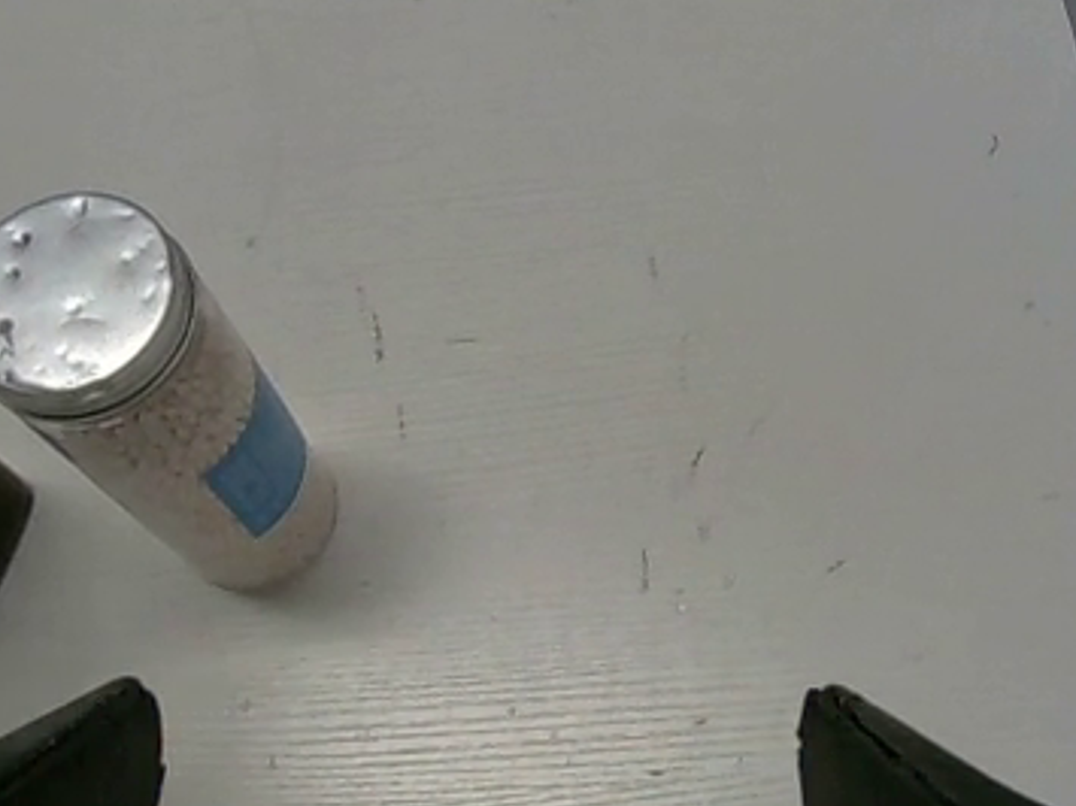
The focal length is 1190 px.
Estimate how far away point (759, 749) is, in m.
0.38
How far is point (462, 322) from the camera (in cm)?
44.0
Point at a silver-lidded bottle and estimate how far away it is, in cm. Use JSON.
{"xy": [92, 331], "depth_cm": 28.1}
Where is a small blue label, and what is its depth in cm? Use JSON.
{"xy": [262, 471], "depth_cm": 35.2}
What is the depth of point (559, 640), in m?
0.40
